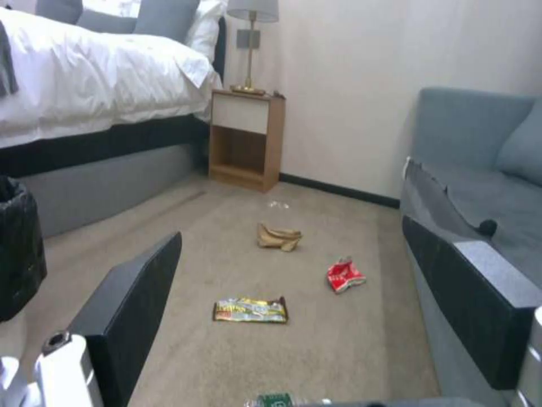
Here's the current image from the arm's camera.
Q1. The wrapper at pixel (x=250, y=310) — depth (centimeters)?
A1. approx. 79.3 cm

Q2. Who's closer to the camera, the spot at pixel (x=68, y=69) or the spot at pixel (x=376, y=146)?
A2. the spot at pixel (x=68, y=69)

Q3. Okay, the spot at pixel (x=84, y=57) versus the spot at pixel (x=151, y=55): which one's closer to the camera?
A3. the spot at pixel (x=84, y=57)

Q4. Which is at less depth: the spot at pixel (x=369, y=63) or the spot at pixel (x=204, y=64)?
A4. the spot at pixel (x=204, y=64)

Q5. depth from camera for the spot at pixel (x=525, y=195)
Report lengths in centimeters.
A5. approx. 88.0 cm

